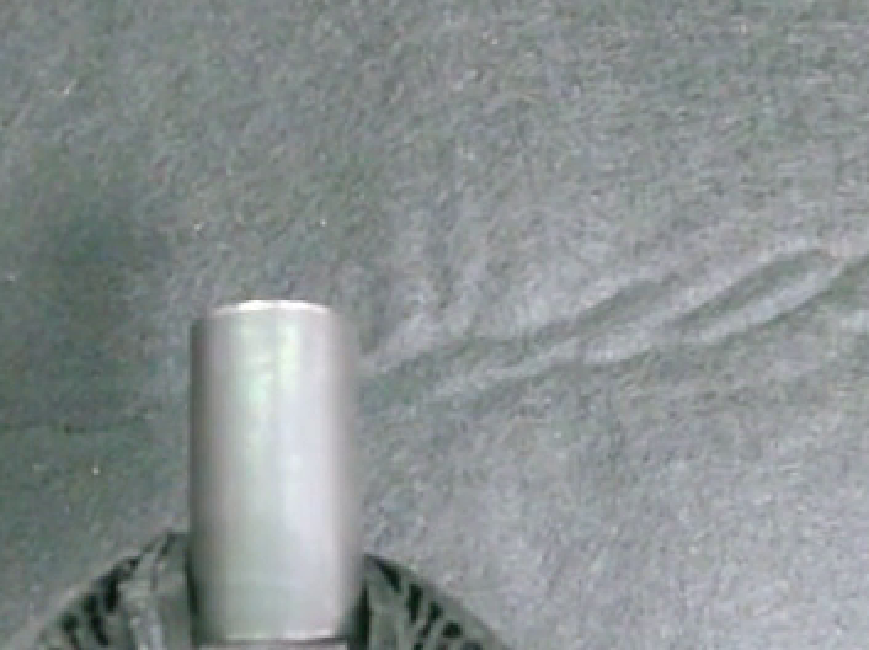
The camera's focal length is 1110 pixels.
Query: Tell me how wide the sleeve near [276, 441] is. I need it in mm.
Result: 19 mm or so.
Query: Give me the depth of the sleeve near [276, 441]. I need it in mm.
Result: Estimated at 126 mm.
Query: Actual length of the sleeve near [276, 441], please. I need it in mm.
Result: 39 mm, roughly.
